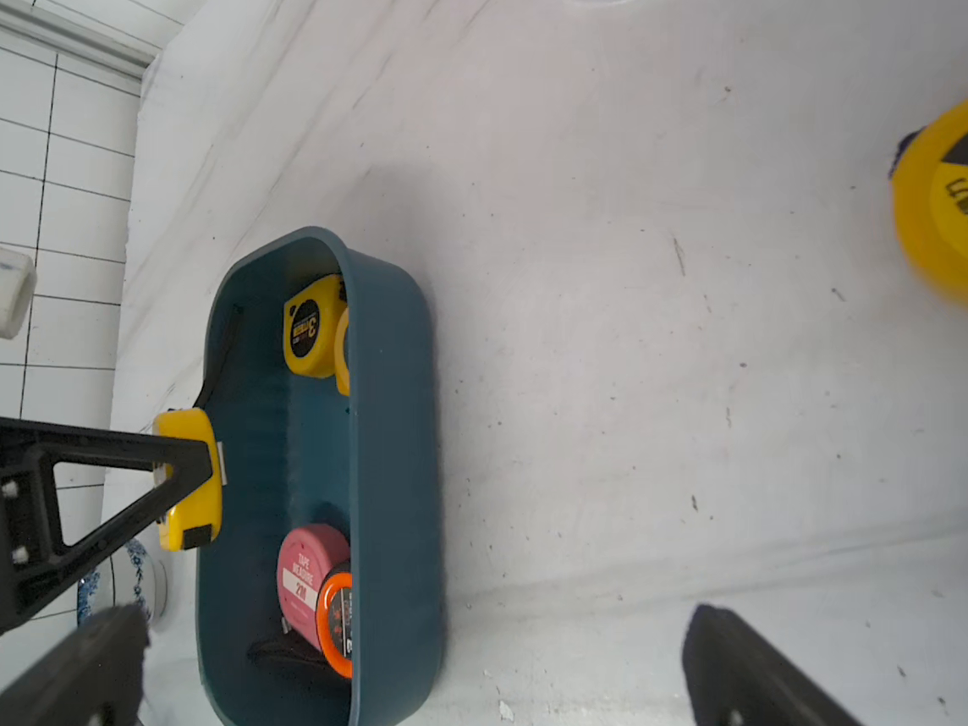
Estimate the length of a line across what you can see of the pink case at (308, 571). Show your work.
True size ≈ 6.1 cm
Opposite edges: (291, 623), (324, 524)
Apparent size = √((324 − 291)² + (623 − 524)²) = 104 px
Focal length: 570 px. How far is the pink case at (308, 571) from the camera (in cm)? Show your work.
Distance from the camera = focal length × true size / apparent size = 570 × 6.1 / 104 = 33.4 cm
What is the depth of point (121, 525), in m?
0.201
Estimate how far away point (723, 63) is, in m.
0.215
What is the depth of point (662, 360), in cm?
22.0
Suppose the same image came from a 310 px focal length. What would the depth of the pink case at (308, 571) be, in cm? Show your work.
Distance from the camera = focal length × true size / apparent size = 310 × 6.1 / 104 = 18.2 cm
